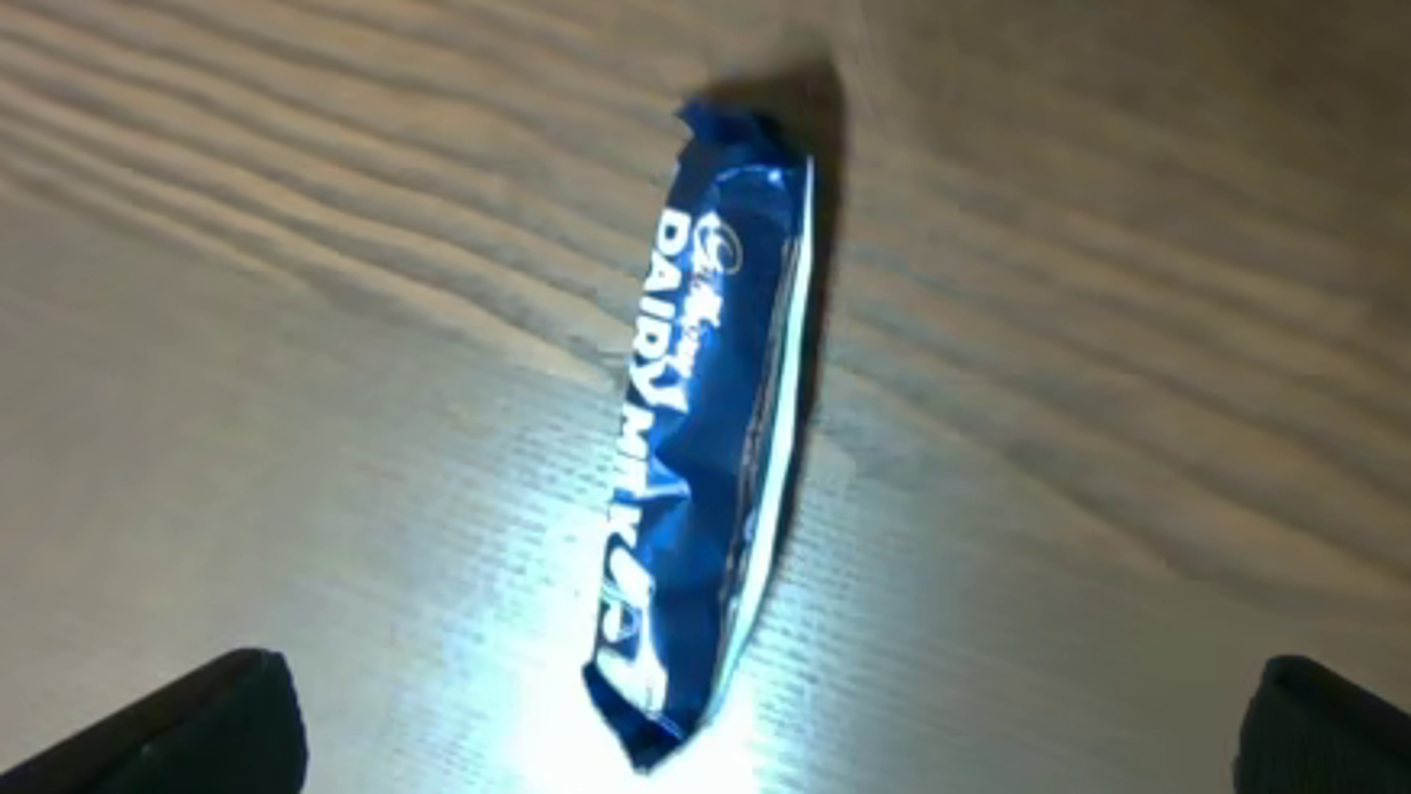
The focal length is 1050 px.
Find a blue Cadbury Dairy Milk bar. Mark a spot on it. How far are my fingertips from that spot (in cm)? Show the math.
Where the fingertips would meet: at (749, 708), depth ≈ 9.5 cm
Blue Cadbury Dairy Milk bar: at (705, 437), depth ≈ 22.0 cm
Forward = object depth - fingertip depth = 22.0 - 9.5 = 12.5 cm
Right of the fingertips ≈ -1.0 cm
Down from the fingertips ≈ -1.3 cm
Total distance = √(forward² + right² + down²) = √(12.5² + (-1.0)² + (-1.3)²) = 12.6 cm
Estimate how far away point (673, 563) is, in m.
0.224
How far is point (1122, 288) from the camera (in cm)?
22.6
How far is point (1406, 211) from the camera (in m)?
0.216
